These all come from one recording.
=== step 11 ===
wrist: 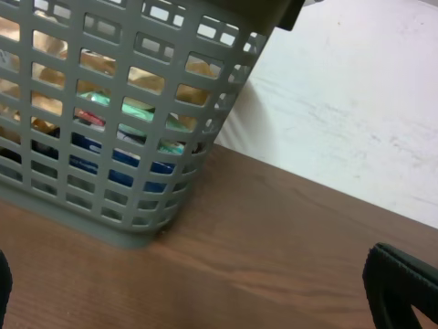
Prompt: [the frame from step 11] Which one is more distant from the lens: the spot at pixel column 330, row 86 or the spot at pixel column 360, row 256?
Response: The spot at pixel column 330, row 86.

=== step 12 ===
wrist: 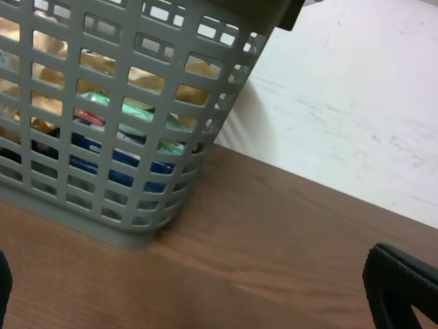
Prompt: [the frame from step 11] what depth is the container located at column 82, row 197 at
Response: 10.3 in.

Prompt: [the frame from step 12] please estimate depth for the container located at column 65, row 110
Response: 8.3 in.

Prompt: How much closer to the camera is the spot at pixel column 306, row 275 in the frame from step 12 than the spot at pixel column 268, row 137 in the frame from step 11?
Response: 9.1 in.

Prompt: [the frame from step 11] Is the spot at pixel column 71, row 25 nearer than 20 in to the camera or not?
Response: Yes.

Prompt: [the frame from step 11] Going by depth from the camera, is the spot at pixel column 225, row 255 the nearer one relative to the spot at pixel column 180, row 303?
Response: No.

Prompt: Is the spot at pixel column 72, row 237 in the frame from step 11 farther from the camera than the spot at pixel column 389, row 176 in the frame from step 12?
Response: No.

